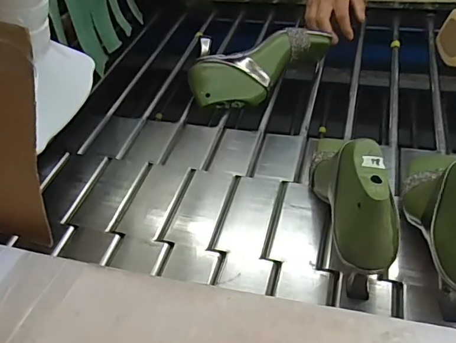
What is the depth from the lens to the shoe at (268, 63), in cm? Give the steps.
Opposite edges: (190, 67), (325, 54)
Physical size parallel to the image plane ≈ 22.0 cm
Apparent size = √((325 − 190)² + (67 − 54)²) = 136 px
Focal length ≈ 450 px
Depth = focal length × physical size ÷ apparent size = 450 × 22.0 ÷ 136 = 72.8 cm
